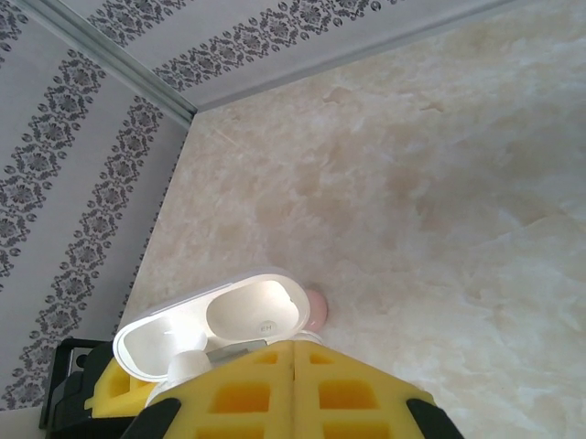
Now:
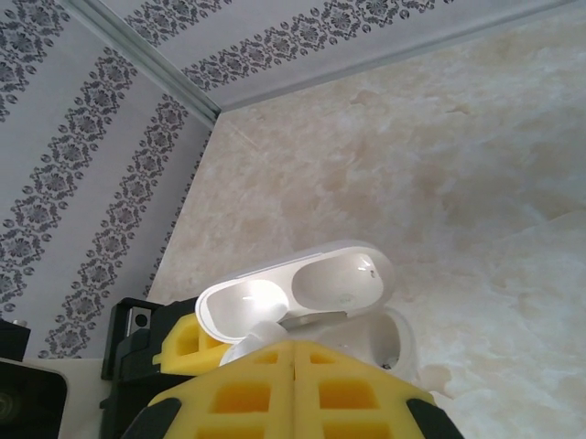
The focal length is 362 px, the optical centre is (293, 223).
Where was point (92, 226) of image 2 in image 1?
[64, 237]
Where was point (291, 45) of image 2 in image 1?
[262, 41]
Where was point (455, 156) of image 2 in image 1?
[429, 157]
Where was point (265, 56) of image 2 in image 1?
[236, 53]
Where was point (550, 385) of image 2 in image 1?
[526, 404]
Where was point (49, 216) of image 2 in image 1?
[17, 229]
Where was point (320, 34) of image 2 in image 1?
[290, 29]
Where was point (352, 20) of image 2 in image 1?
[323, 14]
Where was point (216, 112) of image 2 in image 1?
[192, 112]
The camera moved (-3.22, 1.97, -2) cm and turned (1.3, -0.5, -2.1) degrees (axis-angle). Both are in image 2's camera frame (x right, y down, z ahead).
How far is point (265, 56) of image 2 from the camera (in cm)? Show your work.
Same point in image 1: (236, 53)
Lens distortion: small
Corrected for the turn = (236, 53) rotated by (-1.3, 0.5, 2.1) degrees = (246, 61)
Shift in x = 246 − 265 = -19 px
Pixels from centre = 246 − 293 = -47 px
Depth = (focal length × move right − pixels from centre × move ahead) / shift = (362 × (-3.22) − (-47) × (-2)) / (-19) = (-1165.64 − 94) / (-19) = -1259.64 / (-19) = 66.3 cm
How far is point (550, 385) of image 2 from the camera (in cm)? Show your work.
Same point in image 1: (526, 404)
Lens distortion: small
Corrected for the turn = (526, 404) rotated by (-1.3, 0.5, 2.1) degrees = (526, 424)
Shift in y = 424 − 385 = 39 px
Pixels from centre = 424 − 223 = 201 px
Depth = (focal length × move down − pixels from centre × move ahead) / shift = (362 × 1.97 − 201 × (-2)) / 39 = (713.14 − (-402)) / 39 = 1115.14 / 39 = 28.6 cm
